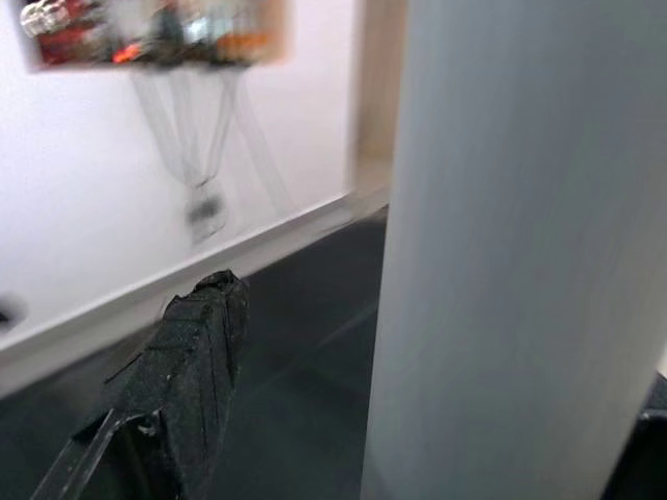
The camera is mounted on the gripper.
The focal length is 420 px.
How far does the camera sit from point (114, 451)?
2.3 in
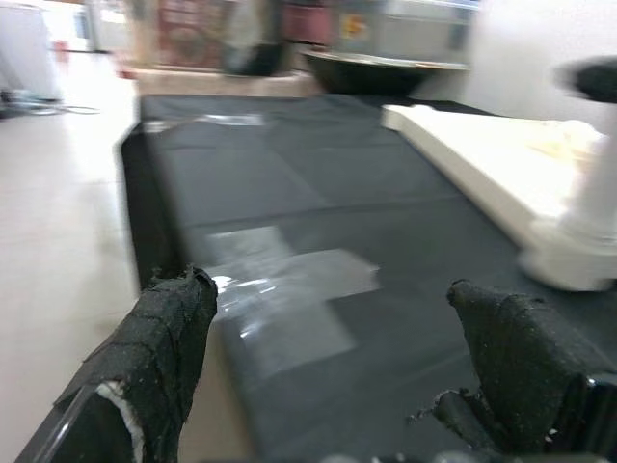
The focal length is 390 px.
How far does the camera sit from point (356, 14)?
37.7 in
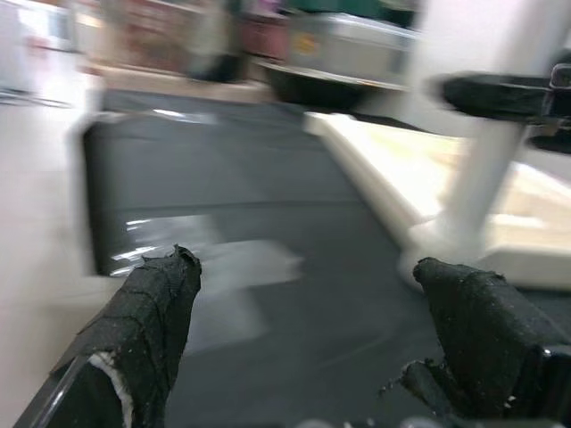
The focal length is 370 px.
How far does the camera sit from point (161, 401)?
3.0 in
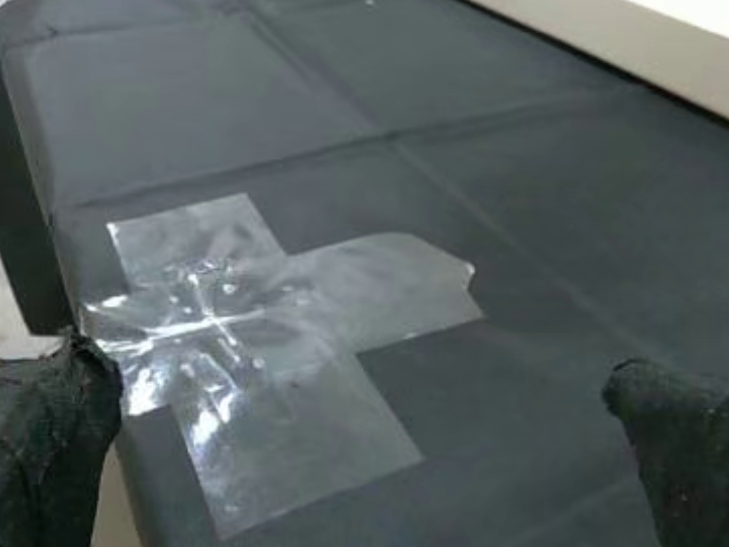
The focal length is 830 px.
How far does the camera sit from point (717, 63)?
15.5 in
